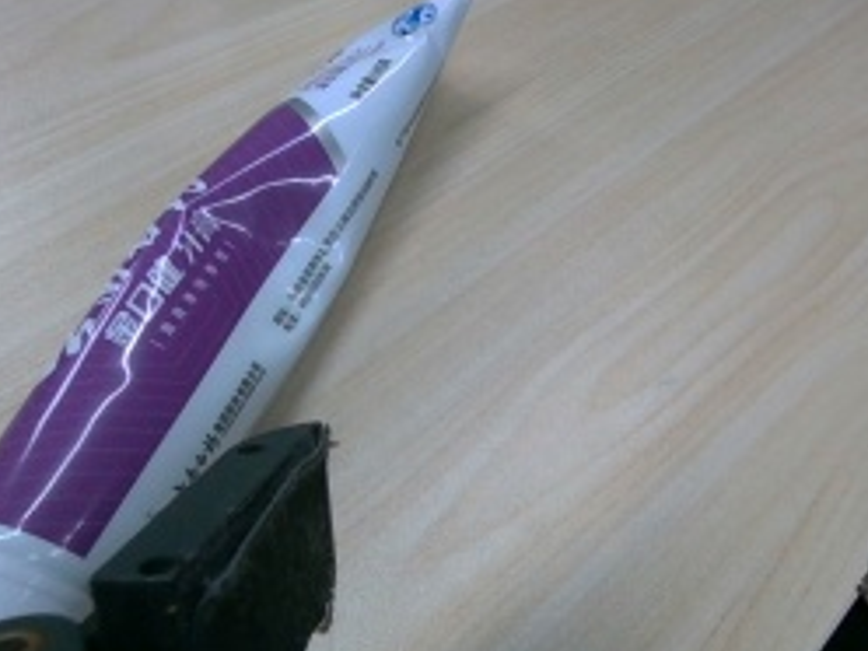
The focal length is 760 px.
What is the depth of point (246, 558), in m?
0.071
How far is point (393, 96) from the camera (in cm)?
18.0
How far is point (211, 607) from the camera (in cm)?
6.4
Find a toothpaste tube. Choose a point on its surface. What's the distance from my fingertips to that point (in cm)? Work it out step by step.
Where the fingertips would meet: pixel (611, 460), depth ≈ 11.4 cm
Toothpaste tube: pixel (187, 341), depth ≈ 14.0 cm
Ahead = object depth - fingertip depth = 14.0 - 11.4 = 2.6 cm
Right of the fingertips ≈ -7.6 cm
Down from the fingertips ≈ -2.0 cm
Distance = √(ahead² + right² + down²) = √(2.6² + (-7.6)² + (-2.0)²) = 8.3 cm
